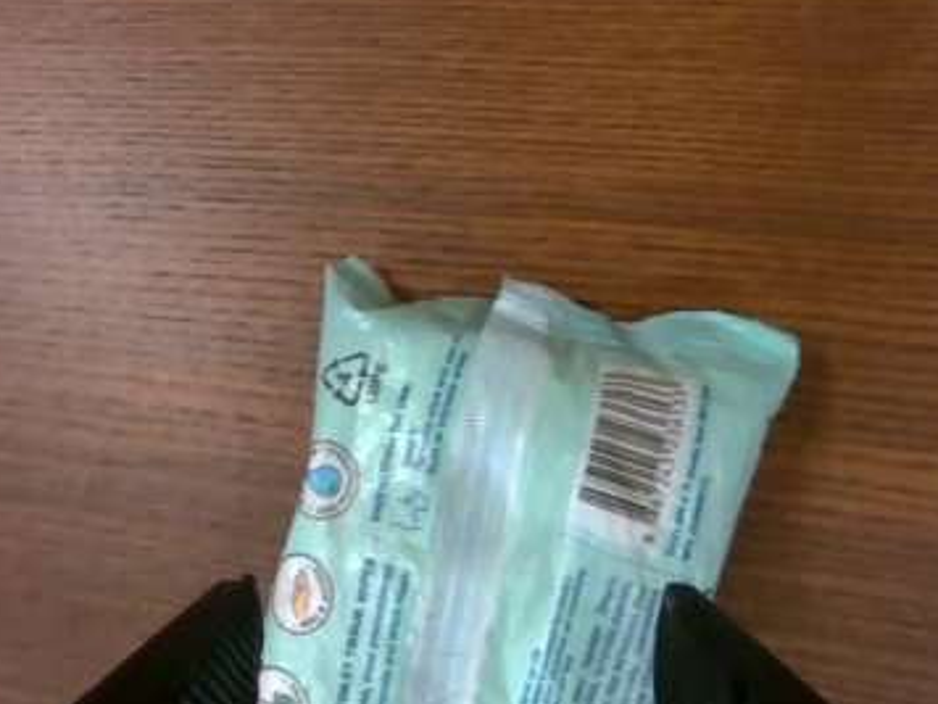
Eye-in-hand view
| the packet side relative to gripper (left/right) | right |
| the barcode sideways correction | 0.028 m to the right |
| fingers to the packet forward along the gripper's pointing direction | 0.039 m |
